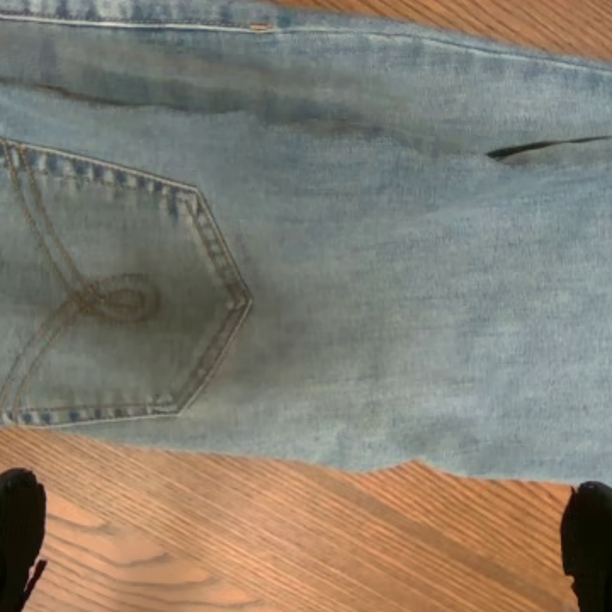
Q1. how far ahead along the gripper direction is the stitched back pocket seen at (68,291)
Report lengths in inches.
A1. Approx. 6.0 inches

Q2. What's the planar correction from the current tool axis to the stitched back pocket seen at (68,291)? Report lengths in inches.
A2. 4.2 inches to the left and 1.1 inches down

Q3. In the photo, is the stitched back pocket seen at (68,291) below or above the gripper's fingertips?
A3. Above

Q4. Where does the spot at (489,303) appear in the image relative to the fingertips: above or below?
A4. Above

